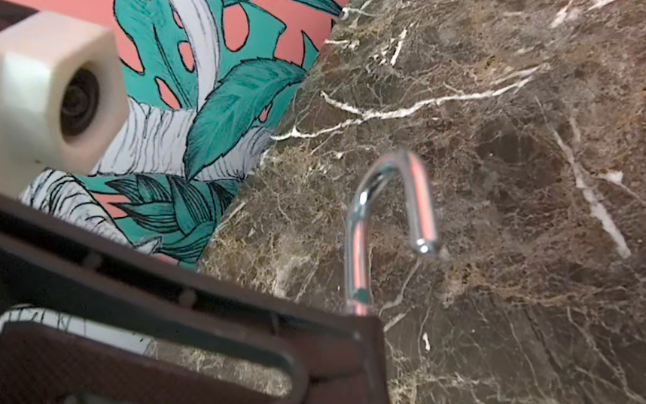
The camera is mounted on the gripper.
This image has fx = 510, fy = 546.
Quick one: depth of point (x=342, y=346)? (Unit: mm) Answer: Around 84 mm.
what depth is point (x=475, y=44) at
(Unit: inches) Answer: Approximately 14.7 in.
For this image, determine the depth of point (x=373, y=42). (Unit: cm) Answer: Roughly 47.6 cm from the viewpoint.
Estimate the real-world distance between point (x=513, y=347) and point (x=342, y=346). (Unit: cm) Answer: Somewhere around 18.9 cm.
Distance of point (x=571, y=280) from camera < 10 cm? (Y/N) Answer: N
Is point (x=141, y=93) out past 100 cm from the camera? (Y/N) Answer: N
